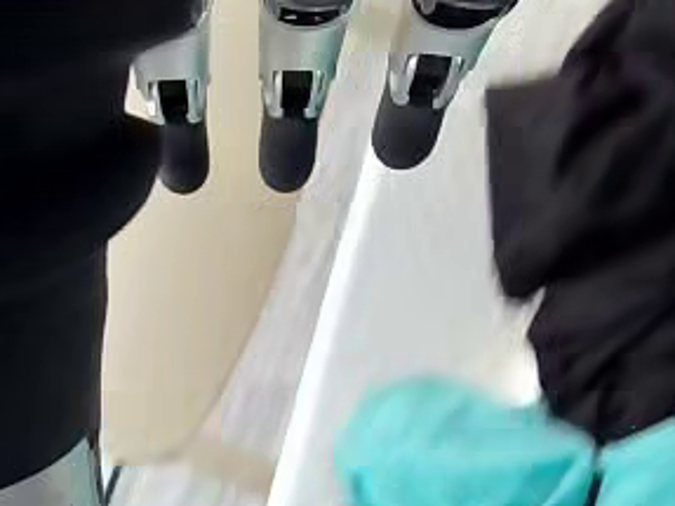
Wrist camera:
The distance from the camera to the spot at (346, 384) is 16 inches.
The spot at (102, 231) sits 2 inches from the camera.
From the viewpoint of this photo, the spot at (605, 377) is 13 inches away.
